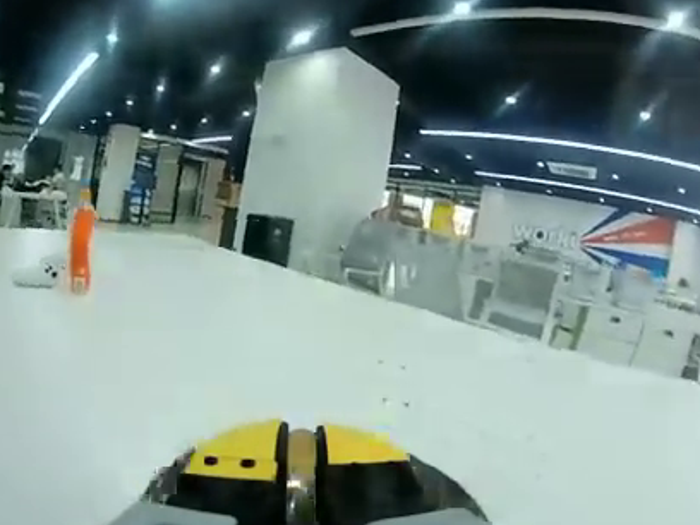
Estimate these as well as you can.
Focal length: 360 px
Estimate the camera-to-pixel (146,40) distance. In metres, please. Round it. 3.0
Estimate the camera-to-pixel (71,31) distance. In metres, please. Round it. 2.5
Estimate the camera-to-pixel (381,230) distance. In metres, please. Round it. 2.5
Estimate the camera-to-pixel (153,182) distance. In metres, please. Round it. 5.6
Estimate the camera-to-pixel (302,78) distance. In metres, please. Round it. 3.1
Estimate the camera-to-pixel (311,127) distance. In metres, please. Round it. 3.1
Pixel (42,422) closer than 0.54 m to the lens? yes
